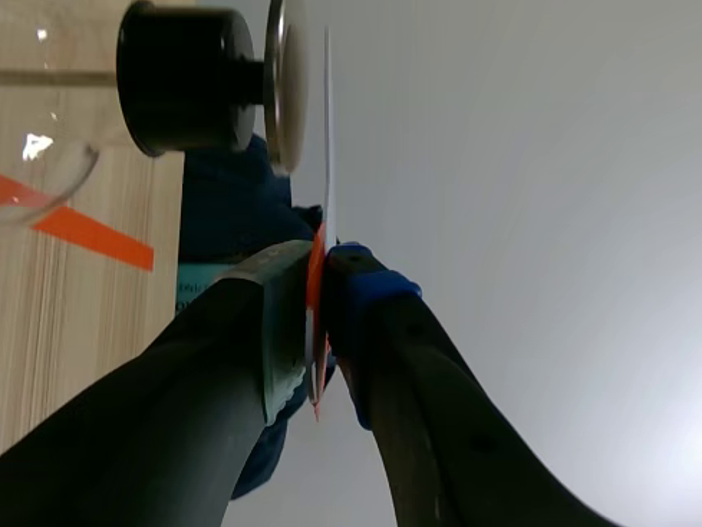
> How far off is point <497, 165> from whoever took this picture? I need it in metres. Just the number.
1.037
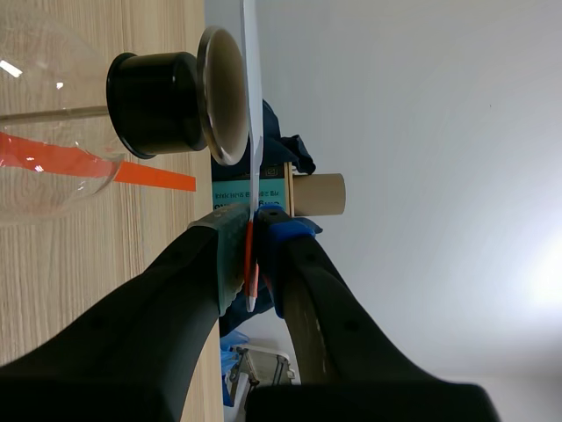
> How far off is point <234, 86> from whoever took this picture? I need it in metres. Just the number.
0.131
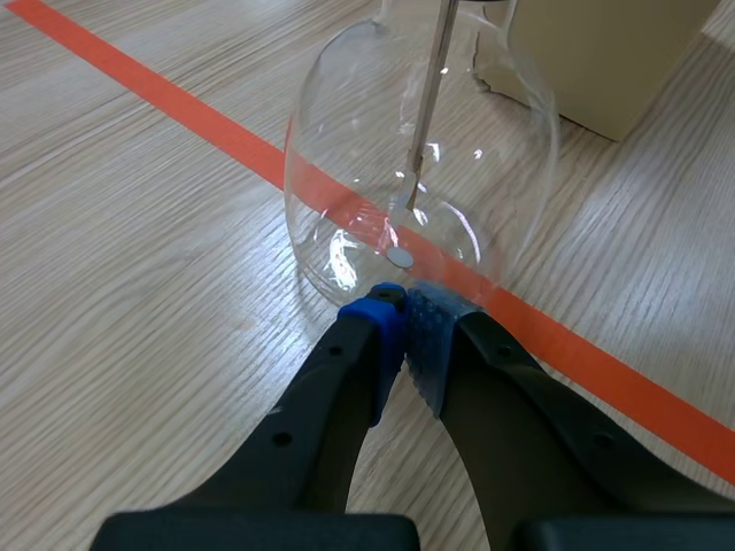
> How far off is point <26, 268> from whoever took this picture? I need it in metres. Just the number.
0.184
